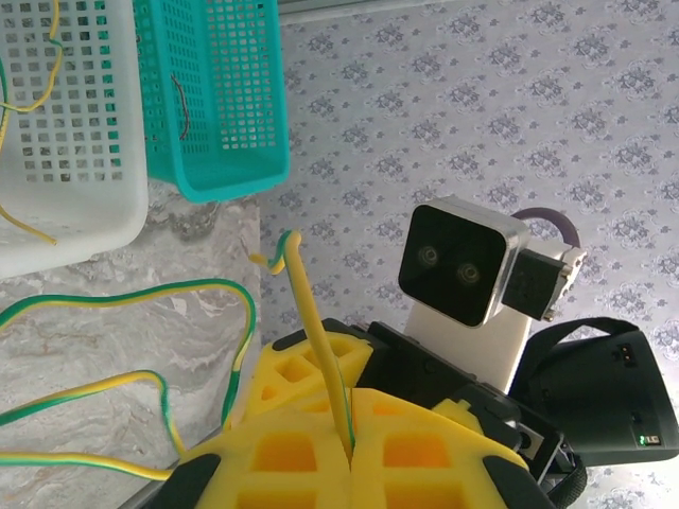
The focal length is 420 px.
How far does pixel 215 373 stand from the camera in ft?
2.055

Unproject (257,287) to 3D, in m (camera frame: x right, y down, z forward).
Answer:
(-0.157, 0.059, 0.748)

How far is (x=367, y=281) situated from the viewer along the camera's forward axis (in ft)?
2.571

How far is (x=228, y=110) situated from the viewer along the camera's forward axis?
23.44 inches

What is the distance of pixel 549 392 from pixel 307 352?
0.135 metres

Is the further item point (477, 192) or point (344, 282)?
point (344, 282)

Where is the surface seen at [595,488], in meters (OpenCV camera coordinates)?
(0.424, 0.394, 0.694)

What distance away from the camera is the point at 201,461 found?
0.202 feet

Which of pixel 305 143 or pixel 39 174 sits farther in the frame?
pixel 305 143

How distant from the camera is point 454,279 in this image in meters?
0.166

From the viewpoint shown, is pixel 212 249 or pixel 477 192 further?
pixel 477 192

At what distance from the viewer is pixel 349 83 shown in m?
0.768

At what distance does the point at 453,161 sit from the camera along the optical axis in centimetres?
73.0

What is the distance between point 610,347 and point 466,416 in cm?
11.3

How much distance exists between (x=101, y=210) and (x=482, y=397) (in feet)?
0.992

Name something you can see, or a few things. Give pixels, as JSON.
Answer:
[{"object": "cables", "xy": [316, 318]}]

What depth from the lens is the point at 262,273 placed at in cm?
83.5

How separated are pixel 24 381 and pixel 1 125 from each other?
0.681 ft
